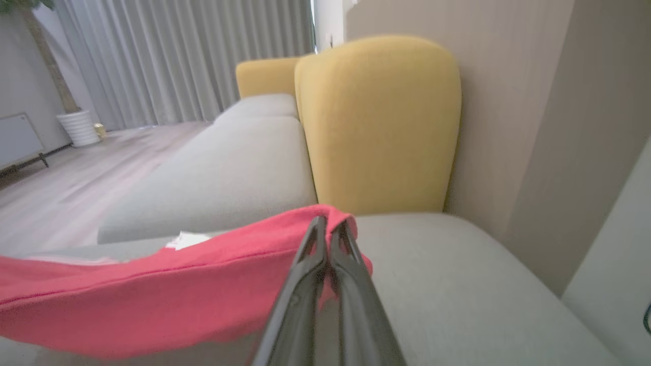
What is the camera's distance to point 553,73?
0.34m

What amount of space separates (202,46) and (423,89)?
11.991ft

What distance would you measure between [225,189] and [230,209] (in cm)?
7.9

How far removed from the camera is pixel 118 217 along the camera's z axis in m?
0.62

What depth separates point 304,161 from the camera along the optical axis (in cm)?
91.1

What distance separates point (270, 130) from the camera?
1184 millimetres

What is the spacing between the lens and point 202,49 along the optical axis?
3154 millimetres

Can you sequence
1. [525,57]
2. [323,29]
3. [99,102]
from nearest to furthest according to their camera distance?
[525,57]
[323,29]
[99,102]

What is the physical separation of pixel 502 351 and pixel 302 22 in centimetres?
383.8

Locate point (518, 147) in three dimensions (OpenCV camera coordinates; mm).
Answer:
(330, -97, 421)

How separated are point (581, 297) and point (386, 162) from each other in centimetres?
56.7

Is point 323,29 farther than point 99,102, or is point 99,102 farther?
point 99,102

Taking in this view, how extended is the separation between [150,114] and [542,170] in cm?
427.7

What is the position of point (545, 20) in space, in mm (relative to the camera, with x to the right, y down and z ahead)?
(315, -262, 337)

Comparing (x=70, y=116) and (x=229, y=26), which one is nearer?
(x=70, y=116)

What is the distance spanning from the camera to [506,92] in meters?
0.43

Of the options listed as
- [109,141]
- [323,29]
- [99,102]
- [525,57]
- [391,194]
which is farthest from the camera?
[99,102]

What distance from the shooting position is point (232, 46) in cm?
318.0

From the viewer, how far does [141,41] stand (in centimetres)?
304.7

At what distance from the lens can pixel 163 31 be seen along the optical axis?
118.67 inches

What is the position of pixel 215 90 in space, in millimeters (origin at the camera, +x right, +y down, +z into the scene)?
(-1504, -1550, 3401)

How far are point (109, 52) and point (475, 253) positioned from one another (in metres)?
4.47

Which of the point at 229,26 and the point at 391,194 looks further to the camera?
the point at 229,26
